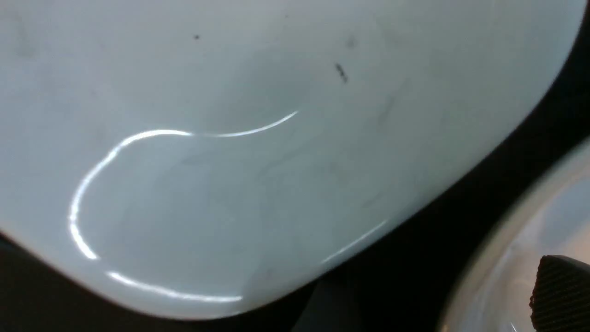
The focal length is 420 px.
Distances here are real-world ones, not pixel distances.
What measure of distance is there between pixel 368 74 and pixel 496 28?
29 millimetres

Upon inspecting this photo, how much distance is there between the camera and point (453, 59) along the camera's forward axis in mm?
97

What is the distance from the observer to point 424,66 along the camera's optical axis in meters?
0.098

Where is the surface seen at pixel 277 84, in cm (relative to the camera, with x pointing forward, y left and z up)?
(9.9, 0.5, 2.1)

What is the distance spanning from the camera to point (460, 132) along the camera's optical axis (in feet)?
0.337

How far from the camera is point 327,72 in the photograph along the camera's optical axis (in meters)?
0.098

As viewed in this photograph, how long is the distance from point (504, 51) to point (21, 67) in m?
0.108

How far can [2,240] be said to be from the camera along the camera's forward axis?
0.089 metres

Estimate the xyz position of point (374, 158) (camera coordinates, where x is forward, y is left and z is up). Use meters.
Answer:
(0.104, -0.019, 0.003)

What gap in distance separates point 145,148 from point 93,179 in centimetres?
1.4

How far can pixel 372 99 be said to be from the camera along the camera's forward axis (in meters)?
0.101

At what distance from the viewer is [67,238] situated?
0.311 ft

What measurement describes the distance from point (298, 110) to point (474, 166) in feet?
0.153

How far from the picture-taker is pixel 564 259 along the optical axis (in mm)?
108

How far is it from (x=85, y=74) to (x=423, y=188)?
84 mm

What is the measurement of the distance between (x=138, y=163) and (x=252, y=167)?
28 mm

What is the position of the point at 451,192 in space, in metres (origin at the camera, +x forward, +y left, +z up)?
(0.109, -0.040, -0.006)

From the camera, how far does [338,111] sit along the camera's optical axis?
4.02 inches
